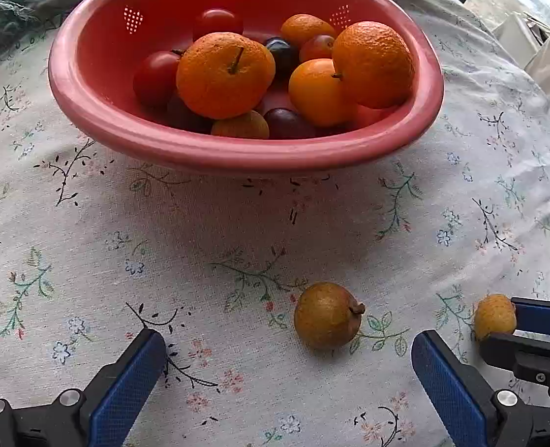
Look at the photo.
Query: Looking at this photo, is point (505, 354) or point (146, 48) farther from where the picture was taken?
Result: Point (146, 48)
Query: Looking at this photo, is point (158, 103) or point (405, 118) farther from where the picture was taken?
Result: Point (158, 103)
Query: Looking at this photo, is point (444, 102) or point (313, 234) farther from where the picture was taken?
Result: Point (444, 102)
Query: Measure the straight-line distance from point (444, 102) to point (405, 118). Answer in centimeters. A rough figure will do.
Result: 14 centimeters
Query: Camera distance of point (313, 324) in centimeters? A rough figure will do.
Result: 11 centimeters
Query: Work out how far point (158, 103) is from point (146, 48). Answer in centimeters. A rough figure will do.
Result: 5 centimeters
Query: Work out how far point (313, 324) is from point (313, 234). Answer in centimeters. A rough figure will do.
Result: 5 centimeters
